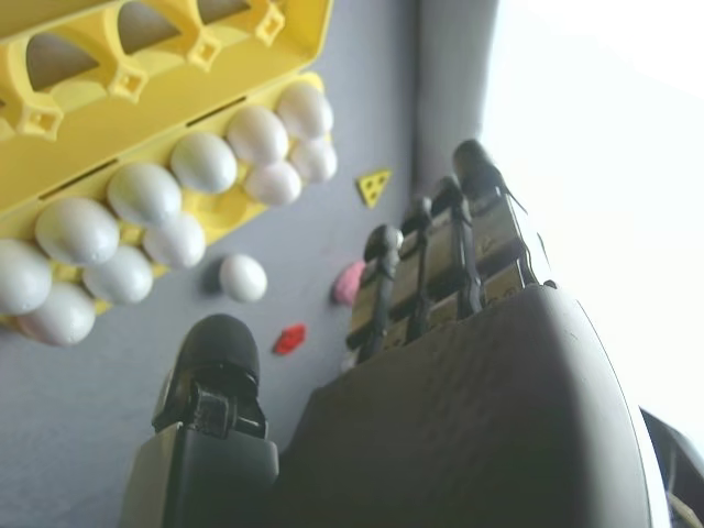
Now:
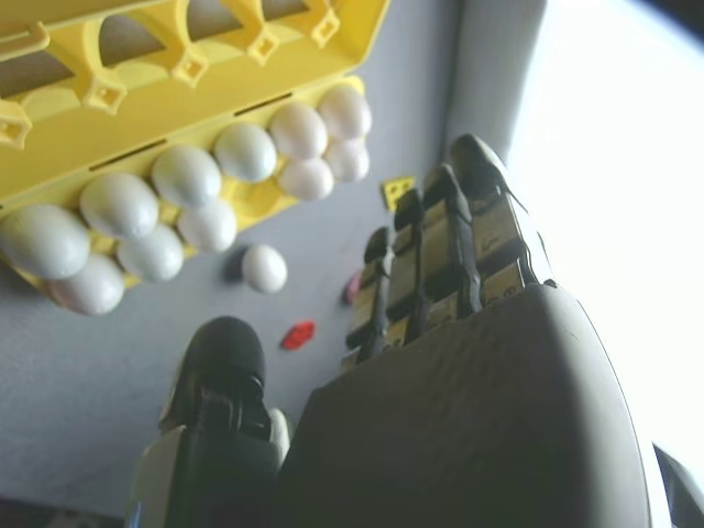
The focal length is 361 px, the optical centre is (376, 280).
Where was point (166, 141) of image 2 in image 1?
[117, 160]
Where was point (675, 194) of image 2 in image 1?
[650, 161]
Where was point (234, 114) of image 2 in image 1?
[187, 125]
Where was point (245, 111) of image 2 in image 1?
[198, 121]
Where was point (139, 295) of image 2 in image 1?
[113, 319]
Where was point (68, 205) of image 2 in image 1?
[23, 237]
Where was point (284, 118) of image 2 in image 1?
[240, 123]
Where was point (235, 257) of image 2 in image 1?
[212, 269]
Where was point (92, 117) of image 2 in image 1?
[31, 145]
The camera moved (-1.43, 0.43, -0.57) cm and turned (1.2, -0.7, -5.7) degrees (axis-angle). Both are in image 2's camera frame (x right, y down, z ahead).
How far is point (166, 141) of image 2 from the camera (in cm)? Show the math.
Match in image 1: (117, 160)
Lens distortion: small
Without the rotation = (117, 160) rotated by (-1.2, 0.7, 5.7) degrees = (138, 145)
Shift in x = 138 − 166 = -28 px
Pixels from centre = 138 − 376 = -238 px
Depth = (focal length × move right − pixels from centre × move ahead) / shift = (361 × (-1.43) − (-238) × (-0.57)) / (-28) = (-516.23 − 135.66) / (-28) = -651.89 / (-28) = 23.3 cm
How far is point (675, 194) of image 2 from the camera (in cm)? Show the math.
Match in image 1: (650, 161)
Lens distortion: small
Without the rotation = (650, 161) rotated by (-1.2, 0.7, 5.7) degrees = (666, 196)
Shift in x = 666 − 675 = -9 px, too small to triangulate
Estimated depth ≈ 33.8 cm
